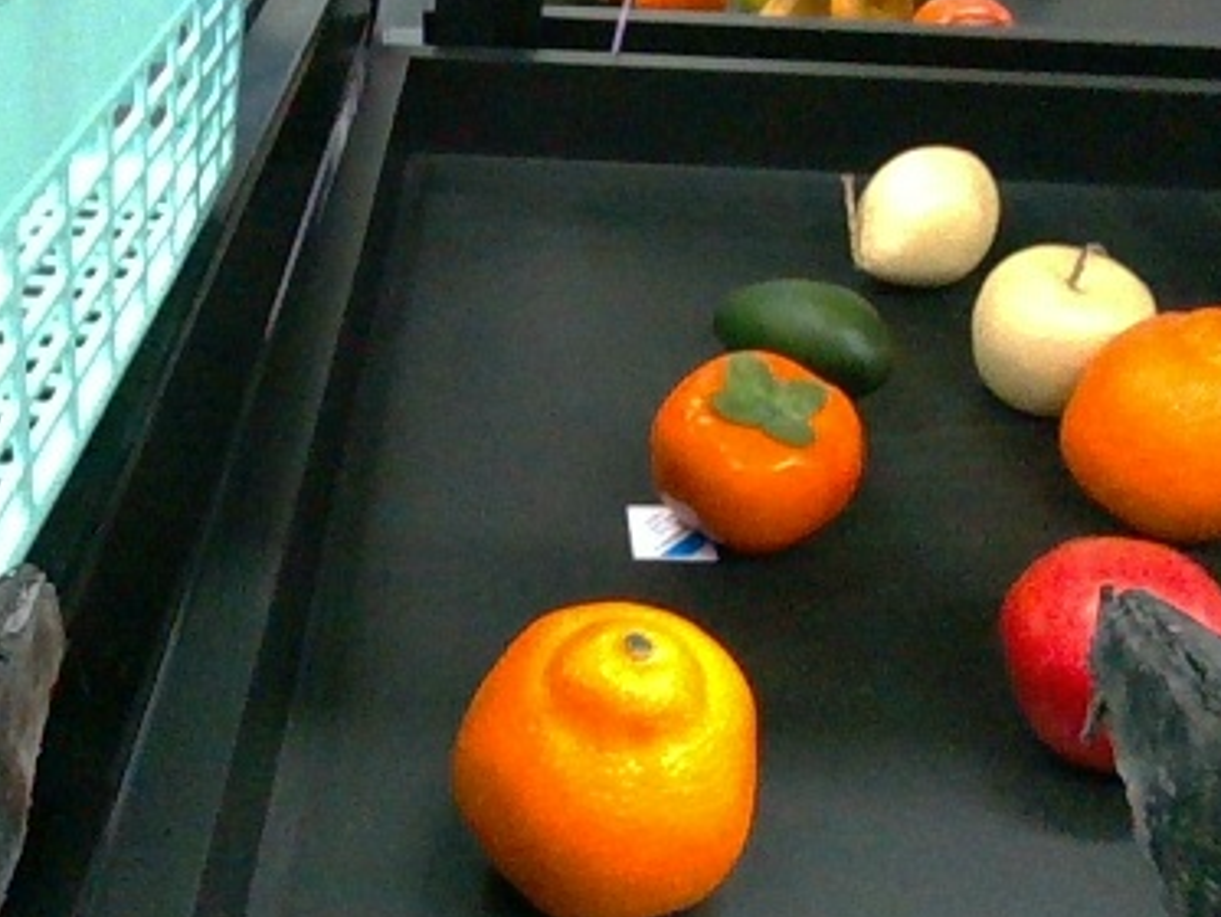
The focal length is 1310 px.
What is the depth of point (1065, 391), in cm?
63.9
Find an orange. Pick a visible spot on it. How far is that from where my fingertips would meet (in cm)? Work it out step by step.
Where the fingertips would meet: at (570, 622), depth ≈ 10.2 cm
Orange: at (607, 754), depth ≈ 38.8 cm
Forward = object depth − fingertip depth = 38.8 − 10.2 = 28.6 cm
Right of the fingertips ≈ 3.6 cm
Down from the fingertips ≈ 10.0 cm
Total distance = √(forward² + right² + down²) = √(28.6² + 3.6² + 10.0²) = 30.5 cm
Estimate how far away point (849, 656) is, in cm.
53.1
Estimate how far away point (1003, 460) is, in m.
0.645
